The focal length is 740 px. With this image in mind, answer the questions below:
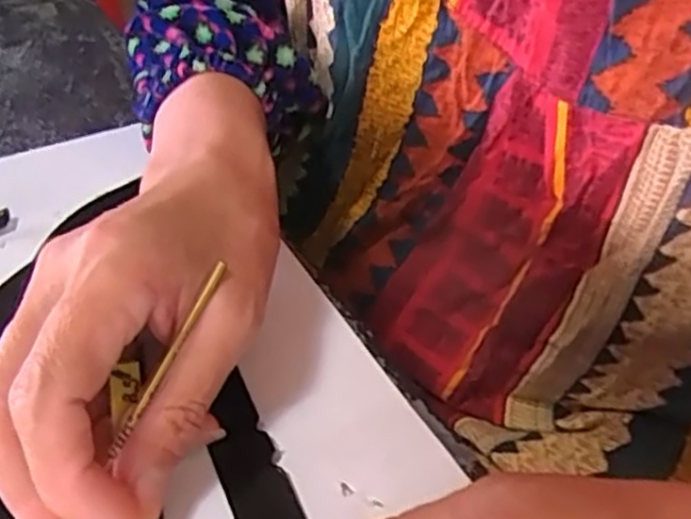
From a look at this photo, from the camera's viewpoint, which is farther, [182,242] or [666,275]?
[666,275]

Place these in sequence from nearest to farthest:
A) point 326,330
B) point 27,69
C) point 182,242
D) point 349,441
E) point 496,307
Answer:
1. point 182,242
2. point 349,441
3. point 326,330
4. point 496,307
5. point 27,69

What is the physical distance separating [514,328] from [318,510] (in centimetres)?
16.8

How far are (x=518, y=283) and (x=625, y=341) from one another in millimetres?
47

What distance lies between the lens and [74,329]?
0.563 ft

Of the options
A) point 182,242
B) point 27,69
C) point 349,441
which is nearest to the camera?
point 182,242

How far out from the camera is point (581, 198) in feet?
0.94

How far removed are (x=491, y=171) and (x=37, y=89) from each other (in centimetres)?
25.2

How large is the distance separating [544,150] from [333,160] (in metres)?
0.11

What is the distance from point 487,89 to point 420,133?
0.05 meters

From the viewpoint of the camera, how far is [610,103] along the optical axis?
256mm

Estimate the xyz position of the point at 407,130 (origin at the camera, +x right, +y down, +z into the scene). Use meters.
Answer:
(0.026, -0.056, 0.330)

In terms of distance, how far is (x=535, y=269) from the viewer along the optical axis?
329 millimetres

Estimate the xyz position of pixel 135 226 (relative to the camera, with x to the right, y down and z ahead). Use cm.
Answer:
(-5.5, -0.9, 18.8)

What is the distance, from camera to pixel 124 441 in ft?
0.62

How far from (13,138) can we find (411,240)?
0.21 metres

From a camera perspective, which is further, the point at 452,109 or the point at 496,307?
the point at 496,307

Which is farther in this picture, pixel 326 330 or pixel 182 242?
pixel 326 330

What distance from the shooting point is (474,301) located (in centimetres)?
36.5

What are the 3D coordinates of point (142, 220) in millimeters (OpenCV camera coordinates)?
(-54, -10, 192)

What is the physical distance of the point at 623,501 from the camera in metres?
0.18

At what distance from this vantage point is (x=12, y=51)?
43.0 cm

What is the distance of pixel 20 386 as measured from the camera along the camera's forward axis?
6.50 inches
